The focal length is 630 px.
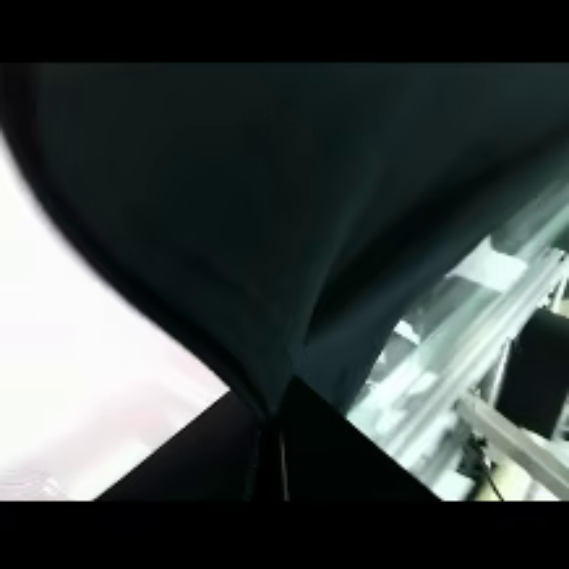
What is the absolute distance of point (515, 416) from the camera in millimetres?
752

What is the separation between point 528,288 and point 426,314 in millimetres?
293

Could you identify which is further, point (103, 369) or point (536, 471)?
point (536, 471)

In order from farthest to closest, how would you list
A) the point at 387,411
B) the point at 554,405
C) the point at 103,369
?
1. the point at 554,405
2. the point at 387,411
3. the point at 103,369

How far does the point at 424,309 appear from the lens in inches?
19.94

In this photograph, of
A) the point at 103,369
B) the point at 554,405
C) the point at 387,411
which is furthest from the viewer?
the point at 554,405

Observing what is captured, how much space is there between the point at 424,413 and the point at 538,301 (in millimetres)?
271

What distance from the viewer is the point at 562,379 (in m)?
0.69

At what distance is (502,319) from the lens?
68.7 cm

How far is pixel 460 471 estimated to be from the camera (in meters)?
0.77

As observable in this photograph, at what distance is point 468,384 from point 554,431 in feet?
0.57

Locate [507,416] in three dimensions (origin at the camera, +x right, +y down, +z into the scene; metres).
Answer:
(0.269, 0.159, 0.761)

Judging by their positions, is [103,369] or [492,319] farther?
[492,319]

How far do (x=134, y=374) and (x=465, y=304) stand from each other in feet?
1.21

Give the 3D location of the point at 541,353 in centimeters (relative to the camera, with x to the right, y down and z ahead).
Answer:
(28.8, 7.8, 70.9)

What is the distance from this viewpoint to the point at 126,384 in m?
0.28

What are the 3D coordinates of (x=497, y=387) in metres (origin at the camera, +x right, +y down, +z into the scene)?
(0.248, 0.121, 0.737)

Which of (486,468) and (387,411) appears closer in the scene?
(387,411)

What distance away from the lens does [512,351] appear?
28.29 inches

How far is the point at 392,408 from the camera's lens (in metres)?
0.51

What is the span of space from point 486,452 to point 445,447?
0.09m

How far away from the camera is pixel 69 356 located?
0.25 meters

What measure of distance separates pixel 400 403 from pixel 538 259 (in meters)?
0.32
